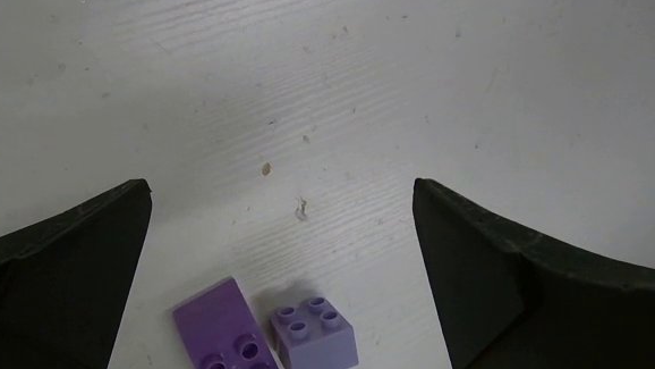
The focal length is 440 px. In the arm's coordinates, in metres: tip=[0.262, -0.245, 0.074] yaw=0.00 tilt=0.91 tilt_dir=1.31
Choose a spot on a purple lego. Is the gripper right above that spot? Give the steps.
Purple lego: pixel (222, 338)
Where the gripper would land: (241, 172)
Offset right in the picture: about -0.012 m
Offset up in the picture: about -0.071 m
Picture right, in the arm's axes = (cos(yaw), sin(yaw)) = (cos(0.00), sin(0.00)) = (1.000, 0.000)
Picture up, in the arm's axes = (-sin(yaw), cos(yaw)) = (0.000, 1.000)
Move = offset right * picture right + offset up * picture up = -0.012 * (1.000, 0.000) + (-0.071) * (0.000, 1.000) = (-0.012, -0.071) m
New position = tip + move = (0.262, -0.245) + (-0.012, -0.071) = (0.250, -0.316) m
Distance to move = sqrt((-0.012)^2 + (-0.071)^2) = 0.072 m
Lined up (within 0.02 m)? 0.072 >= 0.02, so no
